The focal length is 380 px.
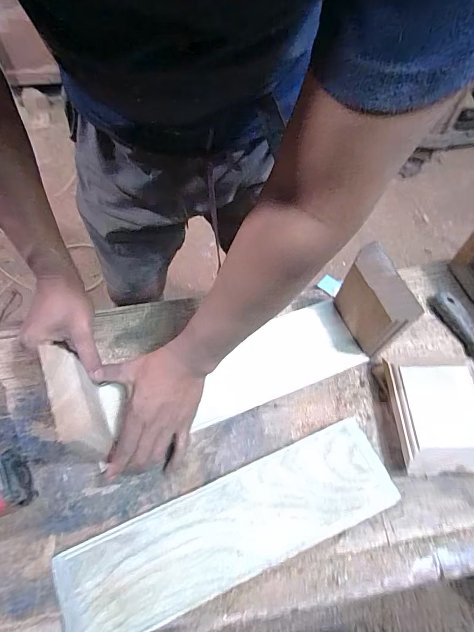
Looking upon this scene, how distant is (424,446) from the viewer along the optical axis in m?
0.452

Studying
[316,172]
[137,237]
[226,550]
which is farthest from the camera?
[137,237]

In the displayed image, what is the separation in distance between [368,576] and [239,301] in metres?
0.358

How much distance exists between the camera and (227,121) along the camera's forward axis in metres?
0.425

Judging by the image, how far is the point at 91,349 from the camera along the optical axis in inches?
17.53

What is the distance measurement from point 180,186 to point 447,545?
56.3 centimetres

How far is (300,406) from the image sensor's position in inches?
20.54

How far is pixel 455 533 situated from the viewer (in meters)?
0.462

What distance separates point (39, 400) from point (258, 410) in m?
0.297

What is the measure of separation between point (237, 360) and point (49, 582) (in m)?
0.341

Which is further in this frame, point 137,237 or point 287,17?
point 137,237

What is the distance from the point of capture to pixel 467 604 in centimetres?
72.8

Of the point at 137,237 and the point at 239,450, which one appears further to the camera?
the point at 137,237

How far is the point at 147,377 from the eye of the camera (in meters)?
0.442

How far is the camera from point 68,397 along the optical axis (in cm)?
37.1

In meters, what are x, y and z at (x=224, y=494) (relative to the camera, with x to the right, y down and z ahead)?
(-0.015, 0.207, 0.439)

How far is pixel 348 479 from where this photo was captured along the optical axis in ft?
1.468

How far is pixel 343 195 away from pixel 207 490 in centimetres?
35.7

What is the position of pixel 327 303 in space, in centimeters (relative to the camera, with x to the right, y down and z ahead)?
(13.3, -1.9, 56.8)

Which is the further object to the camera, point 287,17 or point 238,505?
point 238,505

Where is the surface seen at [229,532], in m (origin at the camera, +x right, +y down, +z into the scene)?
(-0.008, 0.239, 0.420)

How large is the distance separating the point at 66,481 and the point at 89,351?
167 mm

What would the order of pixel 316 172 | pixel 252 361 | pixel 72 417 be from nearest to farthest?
pixel 316 172
pixel 72 417
pixel 252 361
